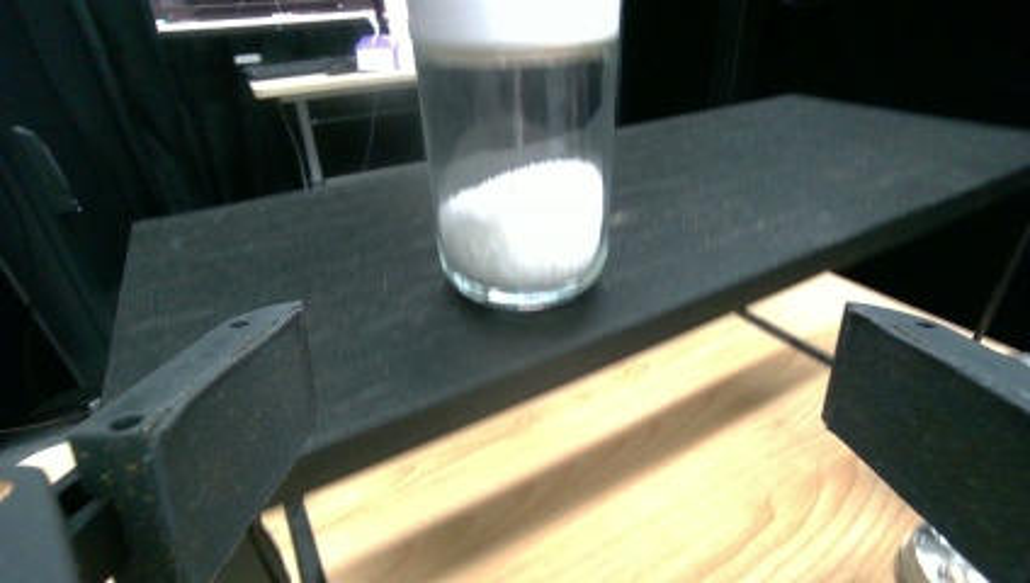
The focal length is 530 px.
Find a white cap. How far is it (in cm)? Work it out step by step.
Location: (453, 23)
Opposite edges: (411, 24), (618, 24)
Size in pixels = 618 − 411 = 207 px
Real size ≈ 5.4 cm
Distance = focal length × real size / size in pixels = 530 × 5.4 / 207 = 13.8 cm
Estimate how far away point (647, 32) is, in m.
1.634
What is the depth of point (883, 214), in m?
0.237
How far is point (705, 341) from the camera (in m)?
0.518
